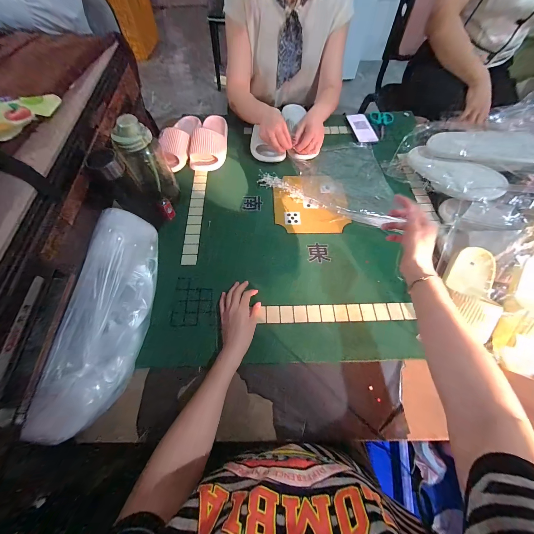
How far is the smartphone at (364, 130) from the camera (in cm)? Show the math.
Opposite edges: (353, 114), (370, 143)
Actual size parallel to the image plane ≈ 11.8 cm
Size in the image = √((370 − 353)² + (143 − 114)²) = 34 px
Focal length ≈ 230 px
Depth = focal length × actual size ÷ size in the image = 230 × 11.8 ÷ 34 = 79.8 cm
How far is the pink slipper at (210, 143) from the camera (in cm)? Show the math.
Opposite edges: (208, 116), (208, 172)
Actual size parallel to the image plane ≈ 18.2 cm
Size in the image = 172 − 116 = 56 px
Depth = focal length × actual size ÷ size in the image = 230 × 18.2 ÷ 56 = 74.8 cm
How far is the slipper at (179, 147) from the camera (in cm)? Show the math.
Opposite edges: (194, 115), (172, 172)
Actual size parallel to the image plane ≈ 19.6 cm
Size in the image = √((194 − 172)² + (172 − 115)²) = 61 px
Depth = focal length × actual size ÷ size in the image = 230 × 19.6 ÷ 61 = 73.9 cm
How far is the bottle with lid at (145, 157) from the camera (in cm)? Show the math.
Opposite edges: (119, 115), (172, 201)
Actual size parallel to the image plane ≈ 24.9 cm
Size in the image = √((172 − 119)² + (201 − 115)²) = 101 px
Depth = focal length × actual size ÷ size in the image = 230 × 24.9 ÷ 101 = 56.7 cm
